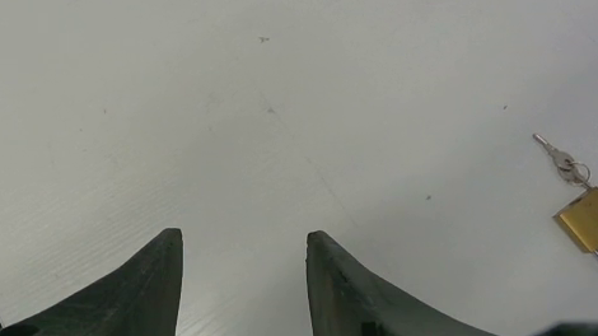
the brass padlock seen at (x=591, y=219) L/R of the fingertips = right
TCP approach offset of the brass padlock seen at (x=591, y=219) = 4.5 in
